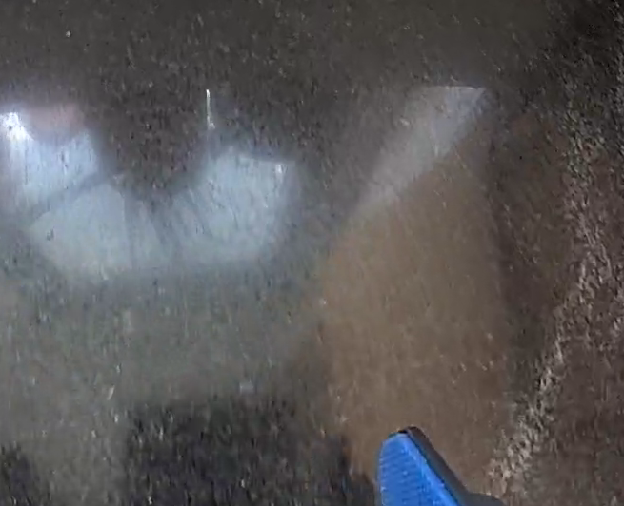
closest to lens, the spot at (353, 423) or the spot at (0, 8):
The spot at (353, 423)
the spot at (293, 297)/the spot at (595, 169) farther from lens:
The spot at (595, 169)
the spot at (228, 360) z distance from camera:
15.3 centimeters
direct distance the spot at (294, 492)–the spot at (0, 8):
19.1 centimeters
